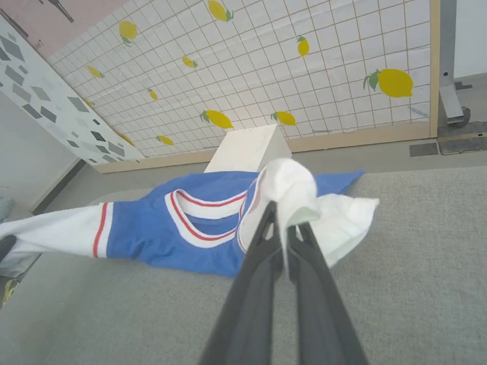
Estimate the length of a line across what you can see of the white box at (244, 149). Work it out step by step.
True size ~ 26.7 cm
Edges: (213, 154), (288, 144)
Size in the image = sqrt((288 - 213)**2 + (154 - 144)**2) = 76 px
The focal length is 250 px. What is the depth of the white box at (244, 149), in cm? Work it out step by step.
Distance = focal length * true size / size in the image = 250 * 26.7 / 76 = 87.8 cm
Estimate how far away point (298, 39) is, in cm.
63.9
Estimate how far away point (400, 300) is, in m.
0.192
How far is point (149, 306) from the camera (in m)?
0.278
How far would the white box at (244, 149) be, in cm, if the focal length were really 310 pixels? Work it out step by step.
Distance = focal length * true size / size in the image = 310 * 26.7 / 76 = 108.9 cm
